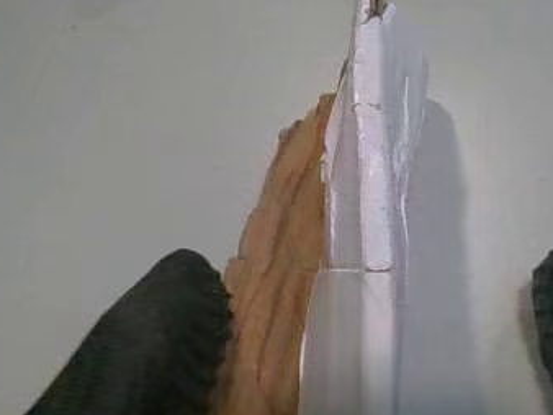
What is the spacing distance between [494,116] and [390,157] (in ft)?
0.143

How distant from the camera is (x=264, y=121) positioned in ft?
0.542

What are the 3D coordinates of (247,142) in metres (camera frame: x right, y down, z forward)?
(-0.007, -0.015, 0.163)

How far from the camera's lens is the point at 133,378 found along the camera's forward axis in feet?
0.237

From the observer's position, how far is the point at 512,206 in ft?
0.397

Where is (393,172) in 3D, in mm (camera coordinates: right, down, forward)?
(18, -5, 103)

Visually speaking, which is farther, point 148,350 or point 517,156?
point 517,156

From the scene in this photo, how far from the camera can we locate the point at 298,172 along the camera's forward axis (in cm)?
12.6

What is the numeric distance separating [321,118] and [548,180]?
0.044m

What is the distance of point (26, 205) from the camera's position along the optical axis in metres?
0.184

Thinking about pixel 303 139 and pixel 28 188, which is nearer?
pixel 303 139

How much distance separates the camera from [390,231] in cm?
9.6

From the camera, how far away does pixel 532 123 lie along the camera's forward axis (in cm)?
13.1

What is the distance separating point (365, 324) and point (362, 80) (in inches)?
1.63

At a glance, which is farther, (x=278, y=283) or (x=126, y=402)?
(x=278, y=283)

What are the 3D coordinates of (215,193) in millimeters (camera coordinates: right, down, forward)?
(-14, -3, 156)

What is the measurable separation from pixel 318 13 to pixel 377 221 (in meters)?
0.106

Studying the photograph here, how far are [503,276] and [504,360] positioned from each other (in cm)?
1.6

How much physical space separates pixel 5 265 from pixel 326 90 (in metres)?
0.091

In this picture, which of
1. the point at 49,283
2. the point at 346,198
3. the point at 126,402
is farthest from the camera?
the point at 49,283

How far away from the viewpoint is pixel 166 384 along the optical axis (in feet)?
0.254

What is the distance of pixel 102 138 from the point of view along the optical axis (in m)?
0.190

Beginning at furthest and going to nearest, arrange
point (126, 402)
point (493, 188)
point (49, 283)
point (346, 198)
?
1. point (49, 283)
2. point (493, 188)
3. point (346, 198)
4. point (126, 402)
